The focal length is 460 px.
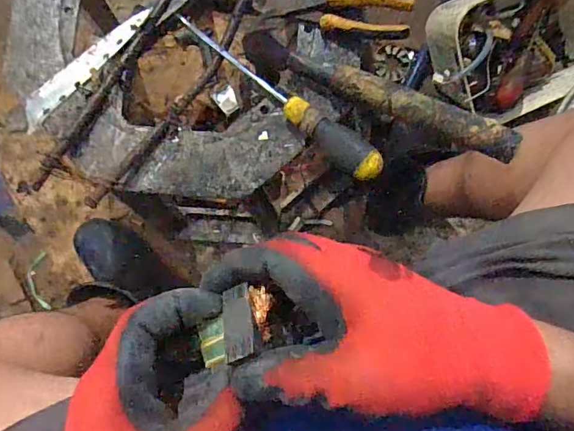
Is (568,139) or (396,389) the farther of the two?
(568,139)

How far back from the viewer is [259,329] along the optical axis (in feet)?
0.819

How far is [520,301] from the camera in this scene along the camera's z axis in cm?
38.7

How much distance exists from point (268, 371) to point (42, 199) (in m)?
0.787

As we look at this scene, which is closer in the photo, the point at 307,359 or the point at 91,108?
the point at 307,359

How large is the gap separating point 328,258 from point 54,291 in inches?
30.02

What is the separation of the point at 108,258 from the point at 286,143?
0.446 metres

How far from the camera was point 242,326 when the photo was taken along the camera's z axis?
0.247 m

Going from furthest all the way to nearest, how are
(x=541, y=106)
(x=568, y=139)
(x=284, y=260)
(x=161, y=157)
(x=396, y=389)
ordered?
(x=541, y=106)
(x=161, y=157)
(x=568, y=139)
(x=284, y=260)
(x=396, y=389)

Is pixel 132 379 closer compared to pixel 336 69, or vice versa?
pixel 132 379

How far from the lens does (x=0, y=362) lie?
45.8cm

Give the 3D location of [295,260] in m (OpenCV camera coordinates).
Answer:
(0.005, 0.023, 0.240)

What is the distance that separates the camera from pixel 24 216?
2.880 ft

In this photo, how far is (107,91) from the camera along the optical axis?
0.514 m

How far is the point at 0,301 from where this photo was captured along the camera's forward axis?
0.844 m

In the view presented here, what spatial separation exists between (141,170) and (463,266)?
34.6 centimetres

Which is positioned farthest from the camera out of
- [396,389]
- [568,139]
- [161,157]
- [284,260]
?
[161,157]

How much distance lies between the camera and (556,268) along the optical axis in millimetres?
380

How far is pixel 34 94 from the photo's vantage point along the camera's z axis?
1.694 ft

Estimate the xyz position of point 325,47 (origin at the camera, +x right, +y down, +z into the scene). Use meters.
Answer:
(0.043, -0.187, 0.506)

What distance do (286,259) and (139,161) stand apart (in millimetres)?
319

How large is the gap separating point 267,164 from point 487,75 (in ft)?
1.399

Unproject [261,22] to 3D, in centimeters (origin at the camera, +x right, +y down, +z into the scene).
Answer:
(-2.8, -21.7, 51.5)
